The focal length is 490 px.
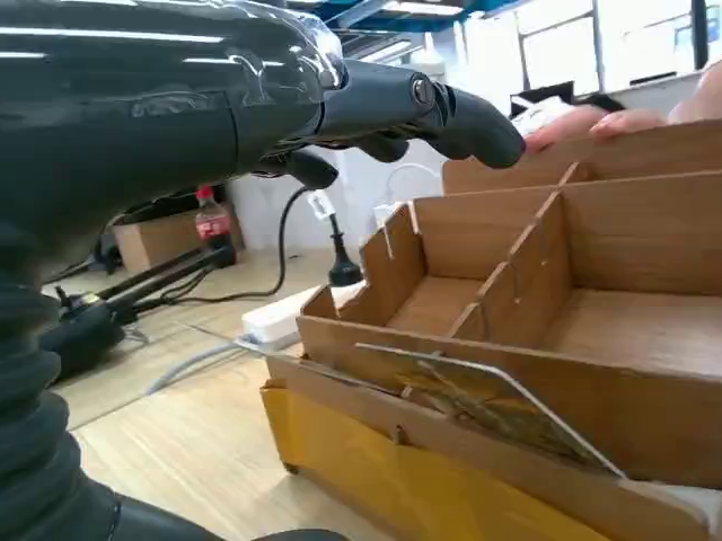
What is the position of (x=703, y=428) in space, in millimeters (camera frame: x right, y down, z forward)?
(85, 39, 113)

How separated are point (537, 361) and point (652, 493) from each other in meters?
0.05

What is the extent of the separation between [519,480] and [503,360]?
0.04 metres

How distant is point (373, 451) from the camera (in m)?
0.18

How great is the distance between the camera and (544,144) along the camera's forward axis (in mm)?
237

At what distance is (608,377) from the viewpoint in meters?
0.12

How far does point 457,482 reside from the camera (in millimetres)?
146

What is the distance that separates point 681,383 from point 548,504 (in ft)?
0.15

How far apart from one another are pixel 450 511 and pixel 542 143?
0.576 ft

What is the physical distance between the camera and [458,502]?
0.15 m

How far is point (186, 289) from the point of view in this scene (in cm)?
78.4

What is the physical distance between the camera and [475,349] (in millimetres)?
157

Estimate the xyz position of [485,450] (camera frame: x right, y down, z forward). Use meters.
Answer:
(0.035, 0.050, 0.132)

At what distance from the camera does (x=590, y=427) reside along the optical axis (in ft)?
0.44

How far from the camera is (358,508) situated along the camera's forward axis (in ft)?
0.69

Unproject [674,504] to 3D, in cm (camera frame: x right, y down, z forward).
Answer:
(6.4, 4.8, 9.3)

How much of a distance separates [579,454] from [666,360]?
8.1 cm
